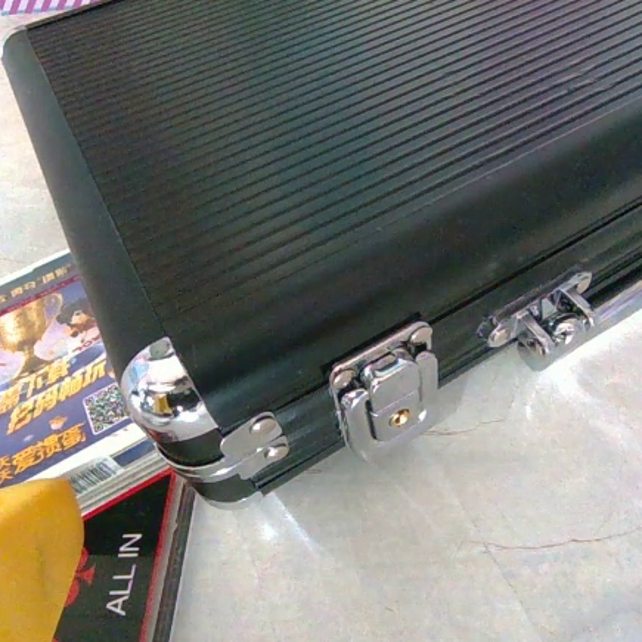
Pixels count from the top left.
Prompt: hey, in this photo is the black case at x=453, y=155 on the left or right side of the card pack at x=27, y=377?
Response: right

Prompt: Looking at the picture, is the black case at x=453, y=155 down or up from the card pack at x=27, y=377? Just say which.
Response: up

